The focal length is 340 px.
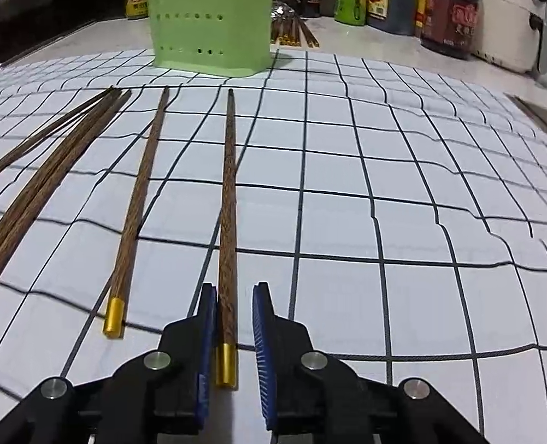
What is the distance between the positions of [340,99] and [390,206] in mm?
152

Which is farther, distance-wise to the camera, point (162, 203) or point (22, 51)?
point (22, 51)

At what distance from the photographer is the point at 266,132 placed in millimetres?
239

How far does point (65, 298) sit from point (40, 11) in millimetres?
836

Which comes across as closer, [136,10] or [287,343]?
[287,343]

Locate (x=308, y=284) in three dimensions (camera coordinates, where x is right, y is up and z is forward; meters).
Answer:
(0.015, -0.027, 0.143)

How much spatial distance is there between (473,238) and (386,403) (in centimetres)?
13.3

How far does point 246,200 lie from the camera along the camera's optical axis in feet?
0.592

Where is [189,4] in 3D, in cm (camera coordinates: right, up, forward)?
(-8.2, 22.9, 29.2)

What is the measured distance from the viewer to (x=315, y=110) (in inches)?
10.68

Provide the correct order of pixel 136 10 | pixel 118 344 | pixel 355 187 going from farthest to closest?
pixel 136 10
pixel 355 187
pixel 118 344

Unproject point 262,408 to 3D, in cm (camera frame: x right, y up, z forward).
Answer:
(-0.2, -6.3, 10.2)

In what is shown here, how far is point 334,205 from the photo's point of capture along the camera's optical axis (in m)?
0.181

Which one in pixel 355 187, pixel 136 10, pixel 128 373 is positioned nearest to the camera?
pixel 128 373

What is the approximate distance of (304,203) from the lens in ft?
0.591

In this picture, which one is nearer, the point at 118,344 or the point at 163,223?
the point at 118,344

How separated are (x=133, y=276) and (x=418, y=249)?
0.448 feet

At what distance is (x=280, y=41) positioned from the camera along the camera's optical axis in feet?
1.532

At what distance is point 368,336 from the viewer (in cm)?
12.5

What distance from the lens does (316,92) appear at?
0.984 ft

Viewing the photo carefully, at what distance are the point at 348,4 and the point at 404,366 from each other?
0.764 metres

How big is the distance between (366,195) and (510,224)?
4.03 inches

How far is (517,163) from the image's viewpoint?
9.51 inches
